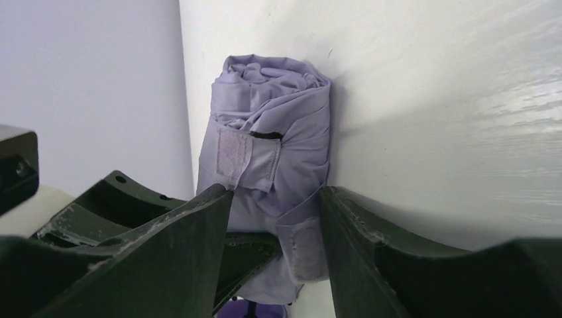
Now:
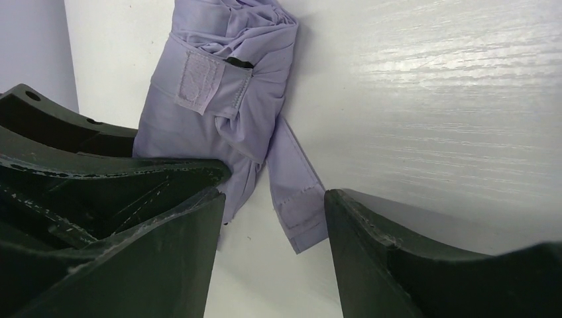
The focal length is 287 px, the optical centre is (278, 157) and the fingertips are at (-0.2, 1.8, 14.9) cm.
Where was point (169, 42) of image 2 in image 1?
[209, 122]
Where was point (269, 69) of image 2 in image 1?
[301, 137]
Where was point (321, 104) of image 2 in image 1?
[364, 170]
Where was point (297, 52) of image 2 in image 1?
[335, 113]
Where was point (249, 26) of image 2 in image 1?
[273, 97]
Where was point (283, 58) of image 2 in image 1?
[315, 123]
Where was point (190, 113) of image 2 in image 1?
[230, 188]
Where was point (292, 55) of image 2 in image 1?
[329, 118]
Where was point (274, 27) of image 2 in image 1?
[296, 94]
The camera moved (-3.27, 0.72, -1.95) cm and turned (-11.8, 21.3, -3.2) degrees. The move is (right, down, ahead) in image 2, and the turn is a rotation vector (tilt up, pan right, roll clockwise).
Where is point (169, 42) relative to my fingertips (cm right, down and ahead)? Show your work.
Match in image 1: (209, 122)
Lens distortion: small
With the camera's turn undone = (209, 122) rotated by (11.8, -21.3, 3.2) degrees = (74, 37)
Parallax in x = 74 - 169 = -95 px
Pixels from centre = 74 - 278 = -204 px
Depth = (focal length * move right - pixels from centre * move ahead) / parallax = (287 * (-3.27) - (-204) * (-1.95)) / (-95) = (-938.49 - 397.8) / (-95) = -1336.29 / (-95) = 14.1 cm
Right of the camera = (x - centre x) * depth / focal length = (169 - 278) * 14.1 / 287 = -5.4 cm
Down from the camera = (y - centre y) * depth / focal length = (42 - 157) * 14.1 / 287 = -5.6 cm
From the fingertips = (right, down, depth) - fingertips = (-5.4, -5.6, 14.1) - (-0.2, 1.8, 14.9) = (-5.2, -7.4, -0.8) cm
Is that point where the fingertips would close? no
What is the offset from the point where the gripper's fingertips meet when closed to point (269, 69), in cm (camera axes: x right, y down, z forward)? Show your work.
Match in image 1: (301, 137)
Lens distortion: small
With the camera's turn undone = (301, 137) rotated by (11.8, -21.3, 3.2) degrees = (193, 71)
Parallax in x = 193 - 269 = -76 px
Pixels from centre = 193 - 278 = -85 px
Depth = (focal length * move right - pixels from centre * move ahead) / parallax = (287 * (-3.27) - (-85) * (-1.95)) / (-76) = (-938.49 - 165.75) / (-76) = -1104.24 / (-76) = 14.5 cm
Right of the camera = (x - centre x) * depth / focal length = (269 - 278) * 14.5 / 287 = -0.5 cm
Down from the camera = (y - centre y) * depth / focal length = (69 - 157) * 14.5 / 287 = -4.4 cm
From the fingertips = (right, down, depth) - fingertips = (-0.5, -4.4, 14.5) - (-0.2, 1.8, 14.9) = (-0.3, -6.2, -0.4) cm
Is that point where the fingertips would close? no
